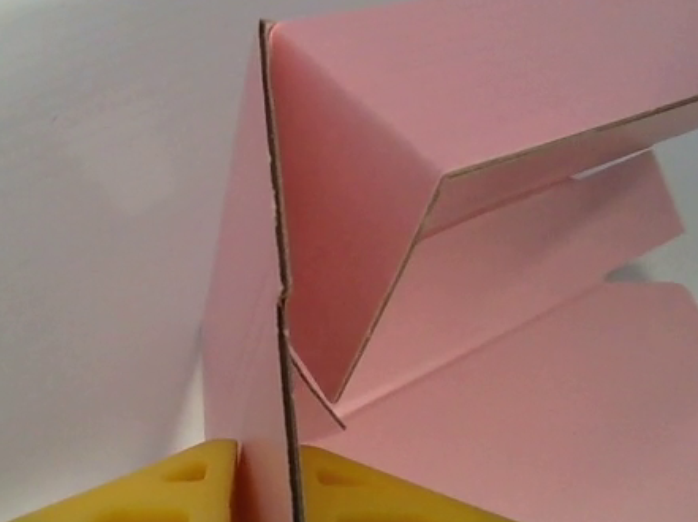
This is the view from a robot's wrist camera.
For the fingertips to be even with the paper box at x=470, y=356, the arm must advance 96 millimeters.
The horizontal offset in the image from the tool tip to the paper box is 63 millimeters right.
